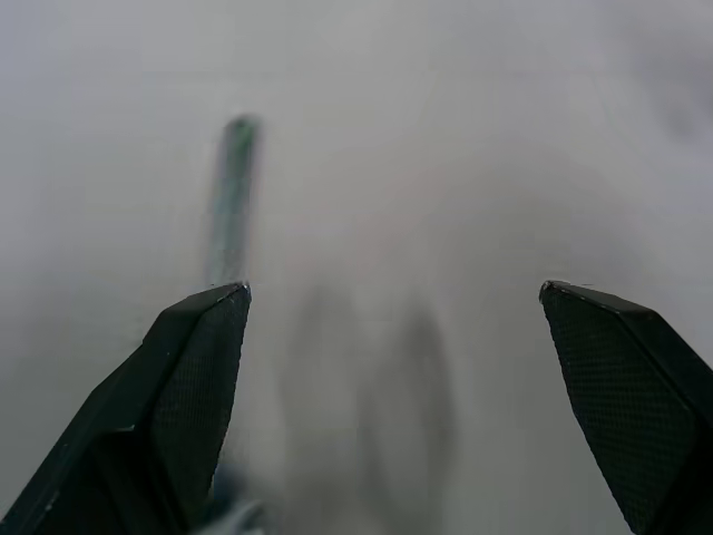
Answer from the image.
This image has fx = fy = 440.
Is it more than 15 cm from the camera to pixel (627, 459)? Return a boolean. False
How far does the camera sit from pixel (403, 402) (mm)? 130
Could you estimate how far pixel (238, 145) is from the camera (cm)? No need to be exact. 16
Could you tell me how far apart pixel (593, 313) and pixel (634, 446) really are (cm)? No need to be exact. 2
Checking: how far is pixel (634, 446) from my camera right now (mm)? 68
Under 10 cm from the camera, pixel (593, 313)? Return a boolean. True
